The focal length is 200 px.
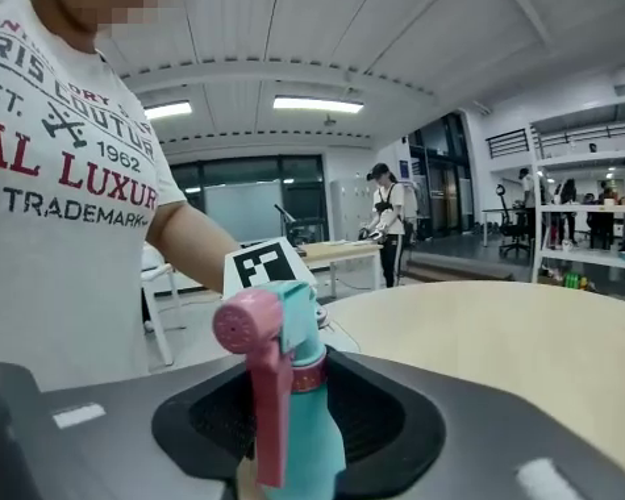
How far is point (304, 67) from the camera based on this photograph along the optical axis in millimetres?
1822

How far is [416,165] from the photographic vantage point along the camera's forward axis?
4771 mm

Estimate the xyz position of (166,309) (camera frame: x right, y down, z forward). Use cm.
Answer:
(-223.7, 92.3, 253.9)

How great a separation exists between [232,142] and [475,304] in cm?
417.0

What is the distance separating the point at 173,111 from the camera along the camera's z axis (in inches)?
67.98

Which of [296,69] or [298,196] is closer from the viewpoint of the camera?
[296,69]

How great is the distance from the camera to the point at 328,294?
9.095ft

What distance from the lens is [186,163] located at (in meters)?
3.448

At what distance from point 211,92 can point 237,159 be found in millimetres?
1824

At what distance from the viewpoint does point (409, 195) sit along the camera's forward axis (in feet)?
14.044

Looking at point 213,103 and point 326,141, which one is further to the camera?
point 326,141

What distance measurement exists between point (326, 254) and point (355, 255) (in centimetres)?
26.8

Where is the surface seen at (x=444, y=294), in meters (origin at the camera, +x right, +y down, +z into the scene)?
(0.385, 0.126, 0.520)

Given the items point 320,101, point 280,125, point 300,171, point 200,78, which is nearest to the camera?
point 200,78

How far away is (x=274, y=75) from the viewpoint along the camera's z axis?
5.773 feet

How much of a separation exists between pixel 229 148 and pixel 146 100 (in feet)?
6.063

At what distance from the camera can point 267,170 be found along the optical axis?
4.032m
